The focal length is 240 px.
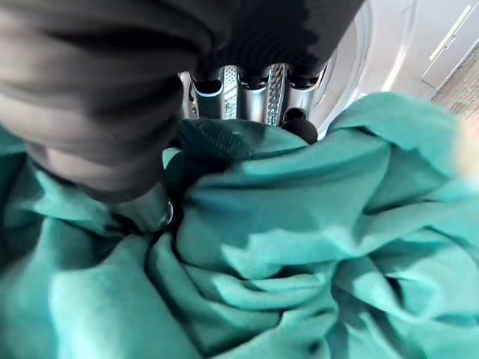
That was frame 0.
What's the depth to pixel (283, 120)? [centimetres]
13.1 cm
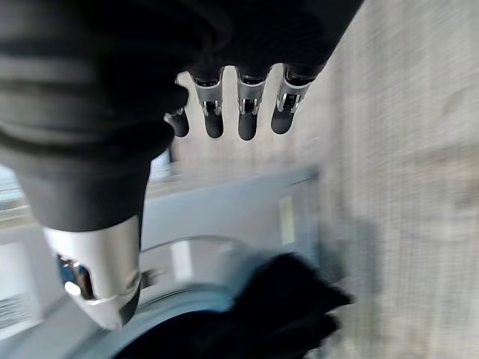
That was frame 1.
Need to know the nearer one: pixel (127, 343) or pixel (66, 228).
pixel (66, 228)
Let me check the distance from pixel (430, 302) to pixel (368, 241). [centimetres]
13.6 cm
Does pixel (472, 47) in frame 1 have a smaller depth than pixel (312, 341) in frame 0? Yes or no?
no
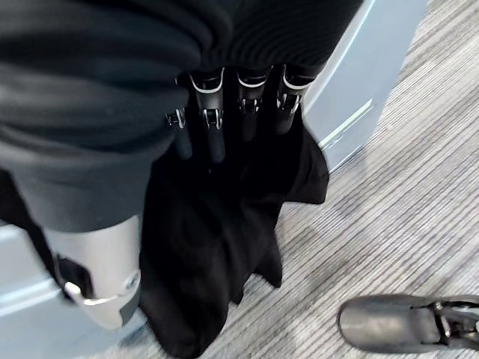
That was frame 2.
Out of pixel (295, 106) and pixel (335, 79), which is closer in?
pixel (295, 106)
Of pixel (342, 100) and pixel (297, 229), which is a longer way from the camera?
pixel (297, 229)
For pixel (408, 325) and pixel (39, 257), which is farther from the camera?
pixel (408, 325)
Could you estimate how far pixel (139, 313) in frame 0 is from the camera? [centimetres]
7.8 cm
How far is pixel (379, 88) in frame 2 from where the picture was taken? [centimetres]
25.8 cm
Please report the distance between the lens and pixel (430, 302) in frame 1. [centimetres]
41.7 cm
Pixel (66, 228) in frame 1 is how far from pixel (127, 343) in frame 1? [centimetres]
23.2 cm
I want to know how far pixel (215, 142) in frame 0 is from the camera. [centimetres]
9.1 cm
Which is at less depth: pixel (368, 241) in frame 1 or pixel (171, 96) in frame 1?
pixel (171, 96) in frame 1
